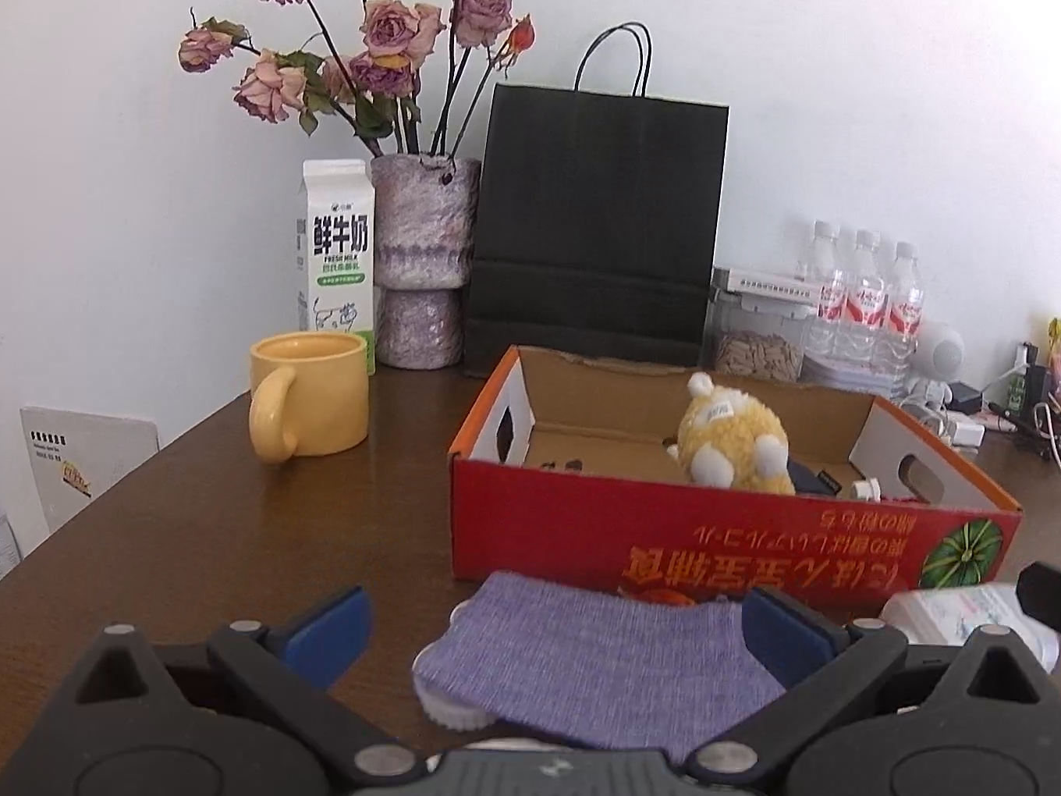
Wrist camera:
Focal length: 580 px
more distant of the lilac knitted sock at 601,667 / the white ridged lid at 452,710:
lilac knitted sock
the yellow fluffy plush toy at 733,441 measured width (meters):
0.054
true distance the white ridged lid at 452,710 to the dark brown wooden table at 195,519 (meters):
0.225
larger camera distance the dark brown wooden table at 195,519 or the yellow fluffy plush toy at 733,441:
dark brown wooden table
